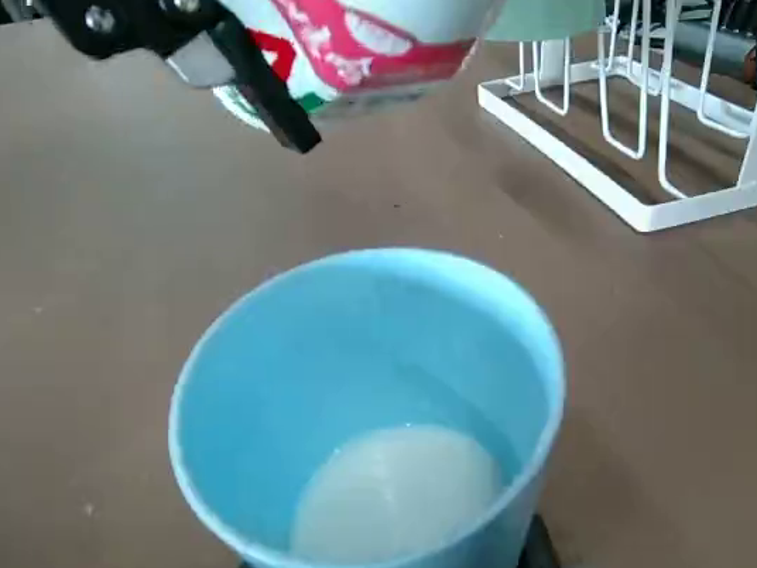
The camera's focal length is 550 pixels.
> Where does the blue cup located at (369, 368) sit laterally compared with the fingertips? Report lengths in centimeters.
1.1 centimeters left
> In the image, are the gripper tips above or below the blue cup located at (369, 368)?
below
